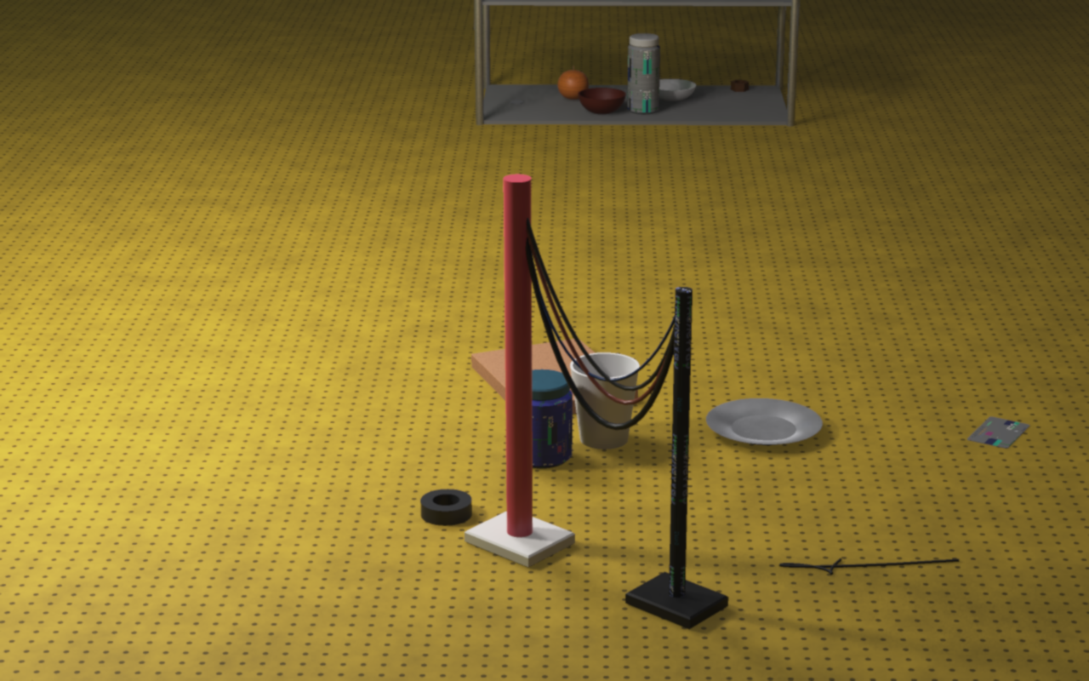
The range from the camera to the card at column 998, row 432 is 2.71 m.
The surface at column 732, row 404 has a depth from the camera of 2.77 m.
Looking through the camera, the cup at column 601, row 403 is about 2.64 m away.
The 3D distance between the plate at column 764, row 421 and the cup at column 601, row 403 comes to 0.24 m.
The distance between the camera and the plate at column 764, row 421 comes out to 2.74 m.
The estimated distance from the surface at column 732, row 404 to the card at column 998, row 432 is 0.34 m.
The surface at column 760, row 408 is at a depth of 2.77 m.
